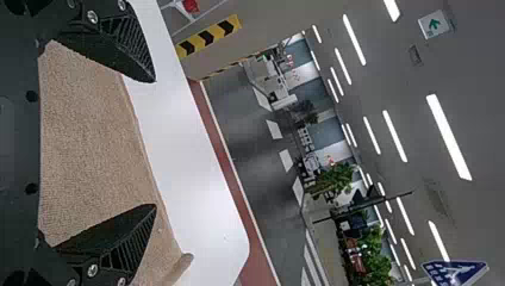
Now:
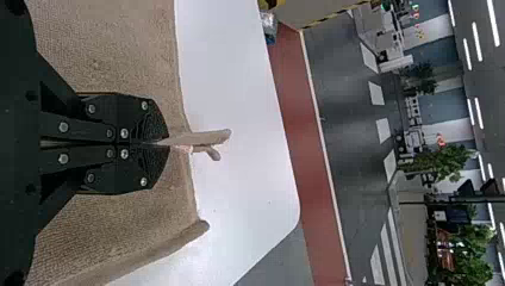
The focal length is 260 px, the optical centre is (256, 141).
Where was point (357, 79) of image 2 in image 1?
[256, 118]
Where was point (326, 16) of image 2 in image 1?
[223, 67]
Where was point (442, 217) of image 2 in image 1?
[347, 226]
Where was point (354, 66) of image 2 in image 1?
[251, 107]
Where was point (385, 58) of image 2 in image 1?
[275, 98]
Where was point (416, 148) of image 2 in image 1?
[315, 171]
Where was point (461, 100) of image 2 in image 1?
[337, 126]
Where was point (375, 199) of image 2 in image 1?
[292, 225]
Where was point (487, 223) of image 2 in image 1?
[377, 222]
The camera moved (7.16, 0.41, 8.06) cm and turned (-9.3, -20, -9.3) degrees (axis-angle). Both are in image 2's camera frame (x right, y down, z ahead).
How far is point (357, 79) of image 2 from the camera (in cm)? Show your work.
Same point in image 1: (256, 118)
Lens distortion: small
Corrected for the turn = (256, 118) rotated by (9.3, 20, 9.3) degrees = (360, 79)
Disparity in x = 360 - 357 = 3 px, too small to triangulate
Estimated depth ≈ 522.3 cm
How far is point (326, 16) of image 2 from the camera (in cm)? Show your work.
Same point in image 1: (223, 67)
Lens distortion: small
Corrected for the turn = (223, 67) rotated by (9.3, 20, 9.3) degrees = (333, 19)
Disparity in x = 333 - 326 = 7 px, too small to triangulate
Estimated depth ≈ 257.4 cm
